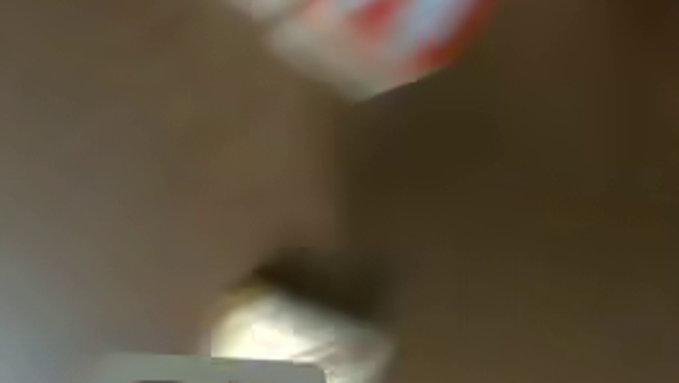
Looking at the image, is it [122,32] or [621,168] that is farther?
[621,168]

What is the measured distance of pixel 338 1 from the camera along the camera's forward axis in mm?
185

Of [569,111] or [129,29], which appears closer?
[129,29]

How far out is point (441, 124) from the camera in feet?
0.73

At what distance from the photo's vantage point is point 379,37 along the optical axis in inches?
7.35

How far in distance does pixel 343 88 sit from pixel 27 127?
79mm

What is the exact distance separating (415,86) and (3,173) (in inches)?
4.14

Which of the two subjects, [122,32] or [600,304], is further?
[600,304]

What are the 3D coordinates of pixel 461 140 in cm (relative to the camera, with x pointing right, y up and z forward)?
(2.9, 1.2, 22.5)

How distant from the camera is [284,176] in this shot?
21.4 cm

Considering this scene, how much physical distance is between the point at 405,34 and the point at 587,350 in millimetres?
101

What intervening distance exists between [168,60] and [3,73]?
0.04 meters

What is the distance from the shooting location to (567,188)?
231 mm

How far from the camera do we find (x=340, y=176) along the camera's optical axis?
21.7 centimetres

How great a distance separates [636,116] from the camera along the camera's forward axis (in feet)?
0.77

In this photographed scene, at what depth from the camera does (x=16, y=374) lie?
0.649 ft

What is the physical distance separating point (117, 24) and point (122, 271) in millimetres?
61

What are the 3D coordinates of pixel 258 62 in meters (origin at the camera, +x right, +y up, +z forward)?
(-0.021, 0.032, 0.213)

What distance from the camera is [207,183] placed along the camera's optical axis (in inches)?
8.25

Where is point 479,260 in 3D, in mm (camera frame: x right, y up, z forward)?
(35, -18, 226)
